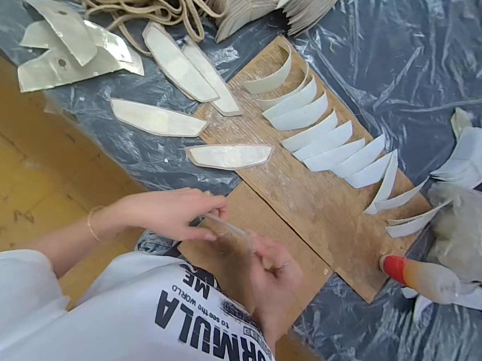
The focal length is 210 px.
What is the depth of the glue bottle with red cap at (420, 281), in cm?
42.5
